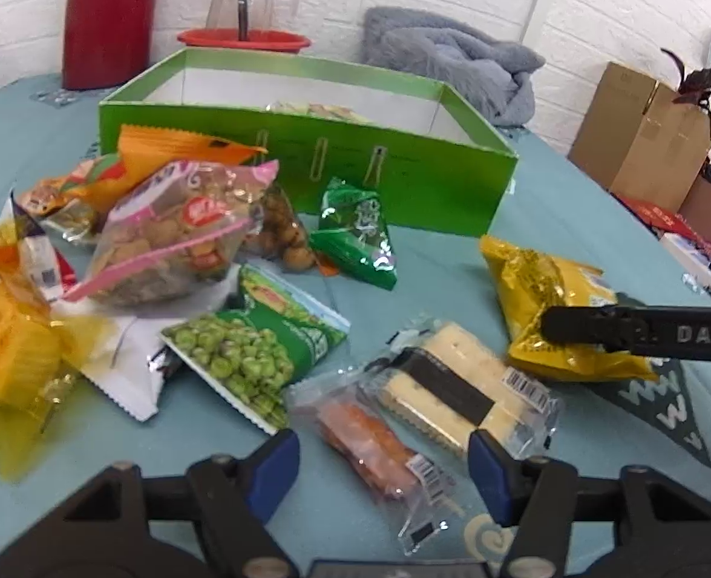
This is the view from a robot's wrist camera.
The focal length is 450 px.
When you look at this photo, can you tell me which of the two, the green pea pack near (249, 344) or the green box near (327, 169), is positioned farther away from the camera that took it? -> green box
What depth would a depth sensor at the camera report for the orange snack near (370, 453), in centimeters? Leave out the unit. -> 15.5
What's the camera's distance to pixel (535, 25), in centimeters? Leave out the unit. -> 67.6
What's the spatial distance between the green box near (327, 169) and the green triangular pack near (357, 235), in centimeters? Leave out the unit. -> 6.1
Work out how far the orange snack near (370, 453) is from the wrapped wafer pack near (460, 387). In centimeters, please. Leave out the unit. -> 5.7
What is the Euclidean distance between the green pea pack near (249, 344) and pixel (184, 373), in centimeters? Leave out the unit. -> 3.7
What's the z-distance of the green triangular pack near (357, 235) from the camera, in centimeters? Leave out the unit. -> 24.7
